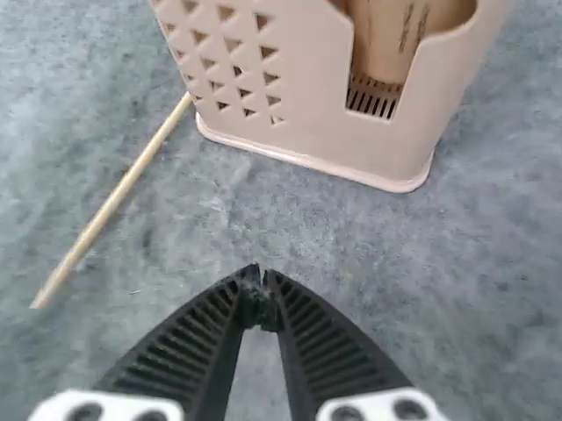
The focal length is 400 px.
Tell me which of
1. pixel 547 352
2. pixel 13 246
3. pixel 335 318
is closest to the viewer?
pixel 335 318

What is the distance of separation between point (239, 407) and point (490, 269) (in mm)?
134

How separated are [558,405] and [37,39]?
38.1cm

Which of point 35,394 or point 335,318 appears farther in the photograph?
point 35,394

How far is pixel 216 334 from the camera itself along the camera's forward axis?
0.330ft

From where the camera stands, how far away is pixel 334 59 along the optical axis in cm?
15.2

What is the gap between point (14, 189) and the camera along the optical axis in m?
0.238

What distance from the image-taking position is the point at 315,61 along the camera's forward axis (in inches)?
6.19

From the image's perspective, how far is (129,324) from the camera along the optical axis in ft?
0.649

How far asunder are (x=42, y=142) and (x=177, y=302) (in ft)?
0.461

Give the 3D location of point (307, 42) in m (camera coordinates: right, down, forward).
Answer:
(0.011, -0.062, 0.150)

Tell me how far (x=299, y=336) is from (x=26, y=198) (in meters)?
0.206

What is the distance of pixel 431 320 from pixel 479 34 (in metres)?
0.123

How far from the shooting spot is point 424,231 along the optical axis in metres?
0.204

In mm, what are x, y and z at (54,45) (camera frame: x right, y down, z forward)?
(-160, -118, 287)

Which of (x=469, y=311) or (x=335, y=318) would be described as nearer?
(x=335, y=318)

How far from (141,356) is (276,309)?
41 millimetres

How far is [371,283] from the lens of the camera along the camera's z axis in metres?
0.195

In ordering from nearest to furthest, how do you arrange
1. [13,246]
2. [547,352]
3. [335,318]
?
[335,318]
[547,352]
[13,246]

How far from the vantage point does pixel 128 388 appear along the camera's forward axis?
81 mm

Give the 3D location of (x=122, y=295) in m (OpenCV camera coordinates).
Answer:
(-0.079, 0.044, 0.204)

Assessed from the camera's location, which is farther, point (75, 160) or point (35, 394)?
point (75, 160)

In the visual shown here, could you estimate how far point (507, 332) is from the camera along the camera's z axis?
181mm
